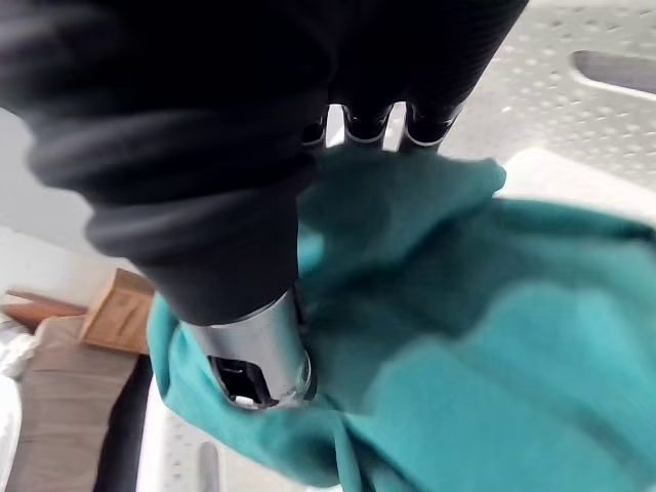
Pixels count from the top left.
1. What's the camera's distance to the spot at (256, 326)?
The spot at (256, 326) sits about 66 millimetres away.
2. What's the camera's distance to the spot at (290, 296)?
The spot at (290, 296) sits about 71 millimetres away.
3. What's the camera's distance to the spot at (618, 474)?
The spot at (618, 474) sits about 89 millimetres away.
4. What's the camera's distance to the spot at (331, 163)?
The spot at (331, 163) sits about 106 millimetres away.
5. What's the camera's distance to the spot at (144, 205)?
The spot at (144, 205) sits about 50 millimetres away.
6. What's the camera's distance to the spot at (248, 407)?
The spot at (248, 407) sits about 76 millimetres away.
